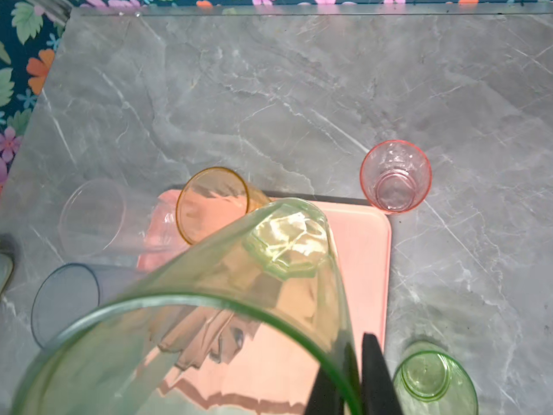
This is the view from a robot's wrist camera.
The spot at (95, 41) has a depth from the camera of 678 millimetres.
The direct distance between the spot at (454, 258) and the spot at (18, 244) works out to 725 millimetres.
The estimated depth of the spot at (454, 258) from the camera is 356 millimetres.
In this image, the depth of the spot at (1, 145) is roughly 706 millimetres.
